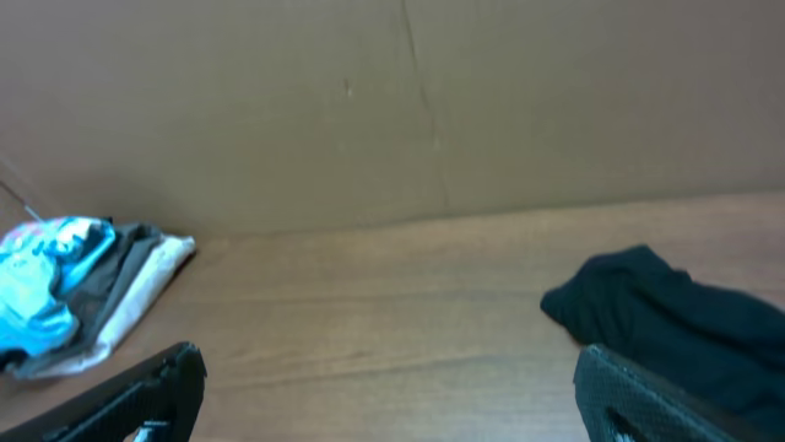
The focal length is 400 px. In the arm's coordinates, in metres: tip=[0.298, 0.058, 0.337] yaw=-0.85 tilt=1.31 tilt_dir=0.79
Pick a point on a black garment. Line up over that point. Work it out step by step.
Black garment: pixel (699, 332)
Going straight down, the gripper lands: below the image
Gap right in the image ≈ 0.238 m
Gap up in the image ≈ 0.183 m
Image right, in the arm's axes = (cos(yaw), sin(yaw)) = (cos(-0.85), sin(-0.85)) = (0.660, -0.751)
Image up, in the arm's axes = (-sin(yaw), cos(yaw)) = (0.751, 0.660)
Move = gap right · image right + gap up · image up = 0.238 · (0.660, -0.751) + 0.183 · (0.751, 0.660) = (0.295, -0.058) m
New position = tip + move = (0.298, 0.058) + (0.295, -0.058) = (0.593, 0.000) m
Distance to move = √(0.295² + (-0.058)²) = 0.301 m
Lined up before moving (within 0.02 m)? 0.301 ≥ 0.02, so no
